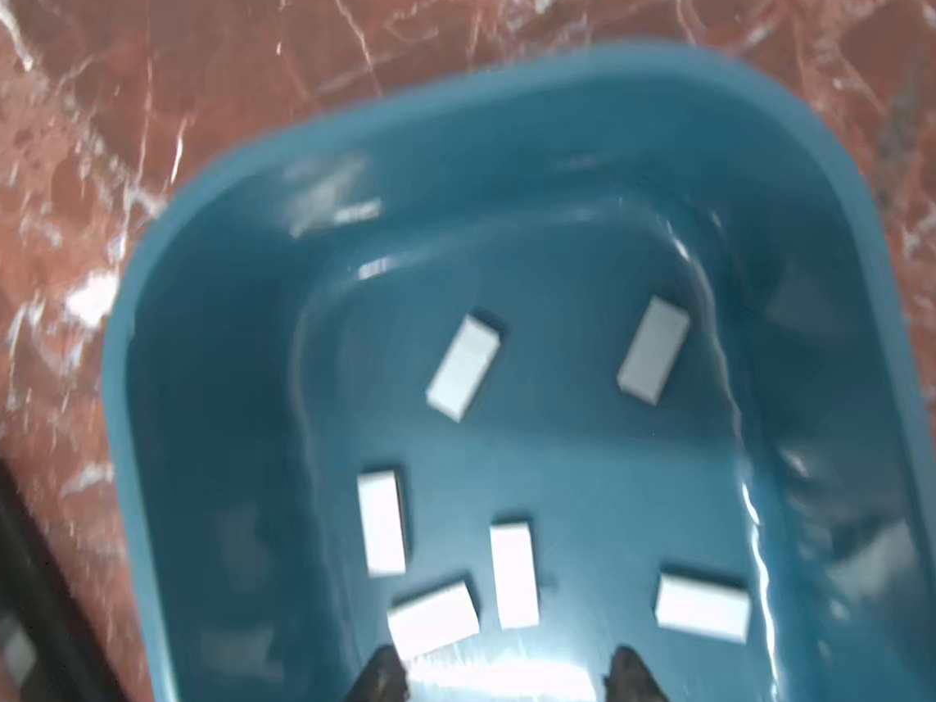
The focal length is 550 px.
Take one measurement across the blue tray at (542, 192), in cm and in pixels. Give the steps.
True size ~ 16.5 cm
Opposite edges: (133, 576), (926, 422)
Size in pixels = sqrt((926 - 133)**2 + (576 - 422)**2) = 808 px
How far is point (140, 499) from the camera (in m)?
0.12
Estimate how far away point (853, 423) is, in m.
0.12
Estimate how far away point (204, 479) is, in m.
0.14
